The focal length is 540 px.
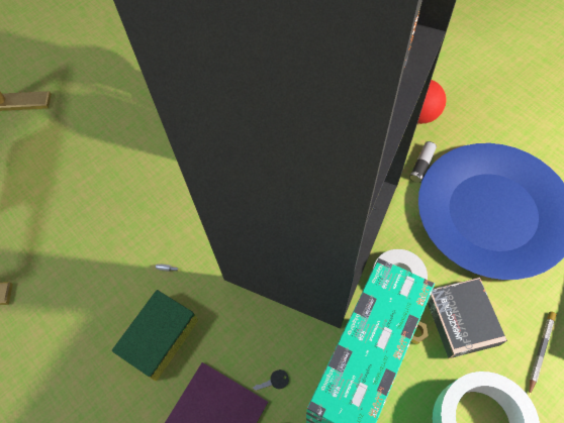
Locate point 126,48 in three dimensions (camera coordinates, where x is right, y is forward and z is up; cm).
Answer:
(-27.3, 94.5, 28.6)

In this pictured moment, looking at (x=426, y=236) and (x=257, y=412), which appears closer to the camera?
(x=257, y=412)

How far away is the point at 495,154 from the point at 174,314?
517mm

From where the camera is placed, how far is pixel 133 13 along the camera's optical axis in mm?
315

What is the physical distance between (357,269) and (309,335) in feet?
0.369

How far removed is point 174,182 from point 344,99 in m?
0.554

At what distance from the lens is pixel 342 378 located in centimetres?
46.8

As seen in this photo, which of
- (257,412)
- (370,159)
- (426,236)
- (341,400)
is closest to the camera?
(370,159)

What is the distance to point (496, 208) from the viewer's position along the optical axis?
0.775 metres

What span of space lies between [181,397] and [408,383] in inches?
11.24

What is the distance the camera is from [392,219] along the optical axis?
2.551ft

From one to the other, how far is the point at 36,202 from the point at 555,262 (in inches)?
29.37

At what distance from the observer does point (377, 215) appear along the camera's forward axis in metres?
0.775

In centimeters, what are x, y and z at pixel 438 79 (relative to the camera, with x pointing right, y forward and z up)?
(25.6, 88.9, 21.7)

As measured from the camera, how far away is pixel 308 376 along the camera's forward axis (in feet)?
2.240

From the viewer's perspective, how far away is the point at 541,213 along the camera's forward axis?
76.7 cm

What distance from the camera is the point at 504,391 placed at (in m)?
0.621

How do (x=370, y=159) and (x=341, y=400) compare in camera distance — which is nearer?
(x=370, y=159)

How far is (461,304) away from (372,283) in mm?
240

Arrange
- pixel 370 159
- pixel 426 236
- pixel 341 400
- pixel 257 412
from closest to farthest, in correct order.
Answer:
pixel 370 159, pixel 341 400, pixel 257 412, pixel 426 236

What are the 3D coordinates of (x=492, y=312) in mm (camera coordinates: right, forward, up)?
(266, 684, -128)

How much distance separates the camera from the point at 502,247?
74.7 centimetres
